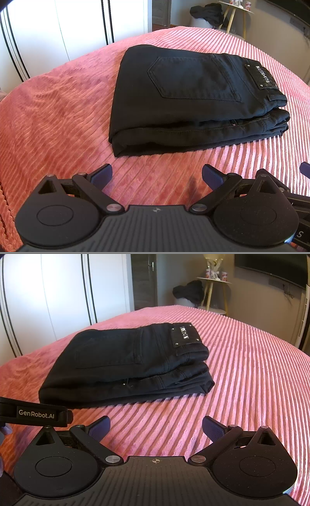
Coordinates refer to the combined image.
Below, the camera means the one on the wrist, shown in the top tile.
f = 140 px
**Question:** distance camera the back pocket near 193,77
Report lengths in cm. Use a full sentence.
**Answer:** Measured from the camera, the back pocket near 193,77 is 26.4 cm away.

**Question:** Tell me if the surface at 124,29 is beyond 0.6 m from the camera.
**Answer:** Yes.

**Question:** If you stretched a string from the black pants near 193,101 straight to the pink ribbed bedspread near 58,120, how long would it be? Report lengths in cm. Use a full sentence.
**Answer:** The black pants near 193,101 and the pink ribbed bedspread near 58,120 sit about 25.3 cm from each other.

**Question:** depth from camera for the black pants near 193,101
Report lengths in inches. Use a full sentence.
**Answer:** Measured from the camera, the black pants near 193,101 is 9.0 in away.

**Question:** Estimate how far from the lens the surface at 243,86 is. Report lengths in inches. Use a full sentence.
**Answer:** In this image, the depth of the surface at 243,86 is roughly 10.1 in.

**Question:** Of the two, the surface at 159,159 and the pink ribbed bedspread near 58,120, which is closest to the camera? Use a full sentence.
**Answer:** Between the surface at 159,159 and the pink ribbed bedspread near 58,120, the one closer to the camera is the surface at 159,159.

